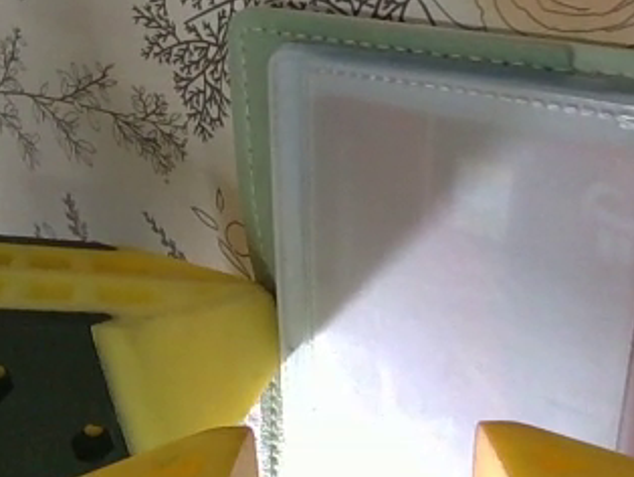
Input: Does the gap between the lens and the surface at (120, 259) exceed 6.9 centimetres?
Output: Yes
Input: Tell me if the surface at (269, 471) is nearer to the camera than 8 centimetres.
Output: No
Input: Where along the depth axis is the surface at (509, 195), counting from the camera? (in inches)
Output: 4.0
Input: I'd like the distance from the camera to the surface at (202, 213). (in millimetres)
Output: 163
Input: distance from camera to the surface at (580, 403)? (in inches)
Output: 4.2
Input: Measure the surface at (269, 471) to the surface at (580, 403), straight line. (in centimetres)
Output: 8.7
